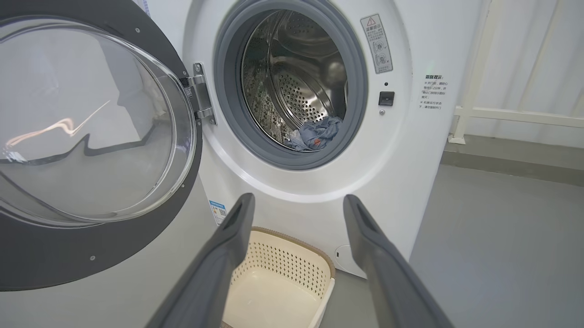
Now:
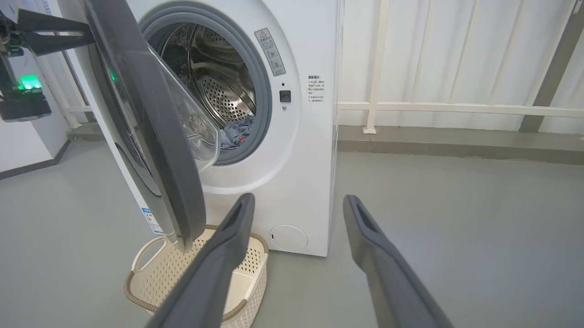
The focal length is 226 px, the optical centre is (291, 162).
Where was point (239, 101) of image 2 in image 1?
[314, 98]
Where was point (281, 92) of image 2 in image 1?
[381, 93]
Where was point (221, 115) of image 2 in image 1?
[293, 112]
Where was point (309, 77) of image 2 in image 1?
[427, 77]
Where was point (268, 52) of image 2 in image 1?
[374, 43]
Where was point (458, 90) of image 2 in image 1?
[582, 100]
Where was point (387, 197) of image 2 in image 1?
[477, 224]
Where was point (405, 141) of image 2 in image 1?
[502, 158]
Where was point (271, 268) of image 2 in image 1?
[334, 288]
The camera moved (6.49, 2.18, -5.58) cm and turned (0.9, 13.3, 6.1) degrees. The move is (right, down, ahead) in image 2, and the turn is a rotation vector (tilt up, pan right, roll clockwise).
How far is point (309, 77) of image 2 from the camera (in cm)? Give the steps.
In image 1: (427, 77)
Lens distortion: small
Corrected for the turn = (427, 77) rotated by (-0.9, -13.3, -6.1) degrees = (355, 79)
Shift in x = 355 - 309 = 46 px
Pixels from centre = 355 - 291 = 64 px
Depth = (focal length * move right - pixels from centre * move ahead) / shift = (226 * 6.49 - 64 * (-5.58)) / 46 = (1466.74 - (-357.12)) / 46 = 1823.86 / 46 = 39.6 cm
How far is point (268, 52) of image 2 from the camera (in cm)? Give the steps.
In image 1: (374, 43)
Lens distortion: small
Corrected for the turn = (374, 43) rotated by (-0.9, -13.3, -6.1) degrees = (306, 48)
Shift in x = 306 - 268 = 38 px
Pixels from centre = 306 - 291 = 15 px
Depth = (focal length * move right - pixels from centre * move ahead) / shift = (226 * 6.49 - 15 * (-5.58)) / 38 = (1466.74 - (-83.7)) / 38 = 1550.44 / 38 = 40.8 cm
